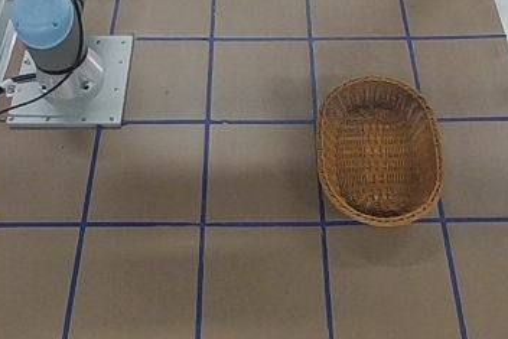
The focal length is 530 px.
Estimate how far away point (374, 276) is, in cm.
100.9
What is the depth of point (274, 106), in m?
1.201
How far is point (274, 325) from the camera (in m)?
0.969
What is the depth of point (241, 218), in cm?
106.9
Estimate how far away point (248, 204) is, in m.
1.086
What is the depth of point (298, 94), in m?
1.220
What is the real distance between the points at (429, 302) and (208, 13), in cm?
84.7
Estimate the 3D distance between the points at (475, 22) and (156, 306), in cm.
100.7
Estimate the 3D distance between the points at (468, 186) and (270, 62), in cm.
52.4
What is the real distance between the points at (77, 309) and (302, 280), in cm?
42.3
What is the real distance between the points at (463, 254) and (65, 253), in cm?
77.6
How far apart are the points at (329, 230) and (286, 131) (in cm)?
24.1
